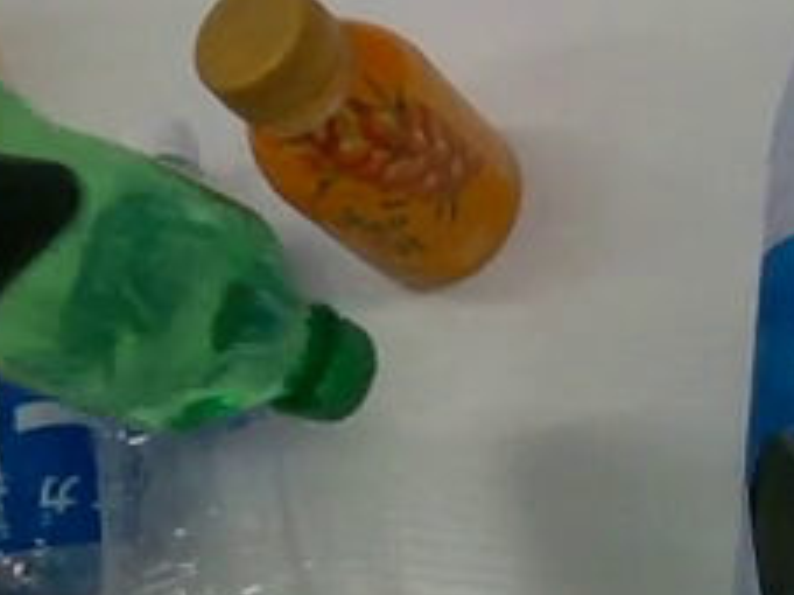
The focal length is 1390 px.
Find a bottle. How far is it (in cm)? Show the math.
Location: (369, 138)
Opposite edges: (285, 198), (424, 60)
Apparent size = sqrt((424 - 285)^2 + (198 - 60)^2) = 196 px
Real size: about 5.8 cm
Depth = focal length * real size / apparent size = 1390 * 5.8 / 196 = 41.1 cm
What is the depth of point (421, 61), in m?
0.417
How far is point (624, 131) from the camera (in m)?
0.450
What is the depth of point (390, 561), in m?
0.433
